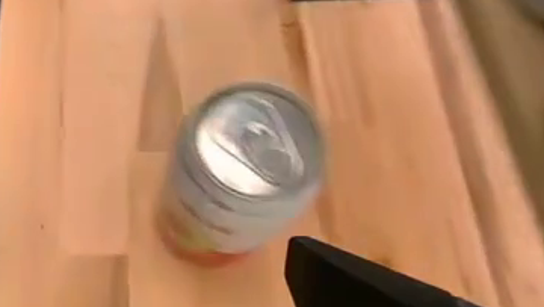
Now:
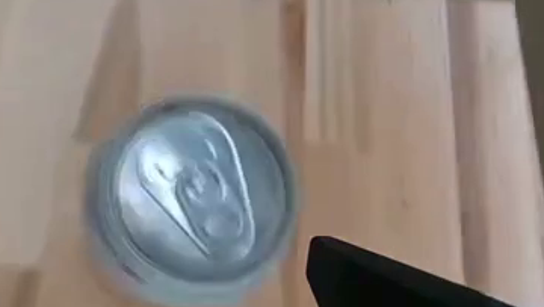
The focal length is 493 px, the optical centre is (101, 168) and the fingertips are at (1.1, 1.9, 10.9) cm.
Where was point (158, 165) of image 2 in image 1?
[225, 132]
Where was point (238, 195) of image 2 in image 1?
[285, 141]
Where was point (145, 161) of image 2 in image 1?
[216, 131]
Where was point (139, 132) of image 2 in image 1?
[206, 113]
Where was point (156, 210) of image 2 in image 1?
[232, 160]
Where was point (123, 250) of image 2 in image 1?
[213, 190]
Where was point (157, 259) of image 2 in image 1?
[239, 189]
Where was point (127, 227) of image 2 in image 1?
[214, 174]
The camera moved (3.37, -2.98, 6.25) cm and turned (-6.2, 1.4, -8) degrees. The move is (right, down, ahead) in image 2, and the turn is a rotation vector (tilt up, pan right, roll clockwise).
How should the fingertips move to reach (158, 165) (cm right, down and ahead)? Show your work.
Same point in image 1: (225, 132)
Lens distortion: small
With the camera's turn undone = (225, 132) rotated by (6.2, -1.4, 8) degrees = (221, 95)
Parallax in y = 95 - 165 = -70 px
Pixels from centre = 95 - 168 = -73 px
Depth = (focal length * move down - pixels from centre * move ahead) / parallax = (493 * (-2.98) - (-73) * 6.25) / (-70) = (-1469.14 - (-456.25)) / (-70) = -1012.89 / (-70) = 14.5 cm
Right of the camera = (x - centre x) * depth / focal length = (158 - 101) * 14.5 / 493 = 1.7 cm
Down from the camera = (y - centre y) * depth / focal length = (165 - 168) * 14.5 / 493 = -0.1 cm
Offset = (right, down, depth) - fingertips = (1.7, -0.1, 14.5) - (1.1, 1.9, 10.9) = (0.6, -2.0, 3.6) cm
Would the fingertips close on that exact spot? no
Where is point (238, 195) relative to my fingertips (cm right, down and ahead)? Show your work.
Same point in image 1: (285, 141)
Lens distortion: small
With the camera's turn undone = (285, 141) rotated by (6.2, -1.4, 8) degrees = (279, 113)
Parallax in y = 113 - 195 = -82 px
Pixels from centre = 113 - 168 = -55 px
Depth = (focal length * move down - pixels from centre * move ahead) / parallax = (493 * (-2.98) - (-55) * 6.25) / (-82) = (-1469.14 - (-343.75)) / (-82) = -1125.39 / (-82) = 13.7 cm
Right of the camera = (x - centre x) * depth / focal length = (238 - 101) * 13.7 / 493 = 3.8 cm
Down from the camera = (y - centre y) * depth / focal length = (195 - 168) * 13.7 / 493 = 0.8 cm
Offset = (right, down, depth) - fingertips = (3.8, 0.8, 13.7) - (1.1, 1.9, 10.9) = (2.7, -1.1, 2.8) cm
Would the fingertips close on that exact spot? no
